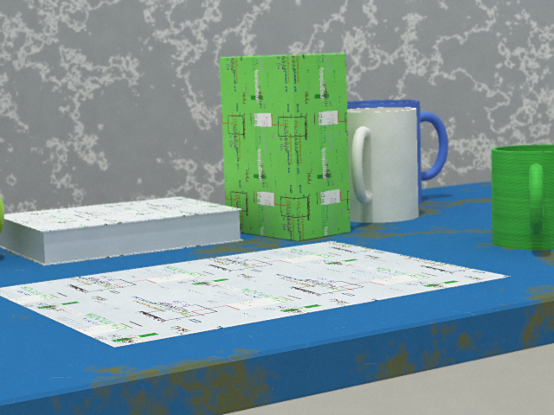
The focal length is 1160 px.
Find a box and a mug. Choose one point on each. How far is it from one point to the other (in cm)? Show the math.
Box: pixel (286, 144), depth ≈ 97.2 cm
Mug: pixel (383, 164), depth ≈ 106.1 cm
Difference in the image plane ≈ 9.0 cm
Depth difference = 106.1 - 97.2 = 8.9 cm
Total distance = √(difference in the image plane² + depth difference²) = √(9.0² + 8.9²) = 12.7 cm
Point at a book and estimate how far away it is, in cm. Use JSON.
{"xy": [118, 229], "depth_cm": 93.1}
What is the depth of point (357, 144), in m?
1.030
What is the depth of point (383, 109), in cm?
112.6
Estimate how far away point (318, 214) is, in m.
0.988
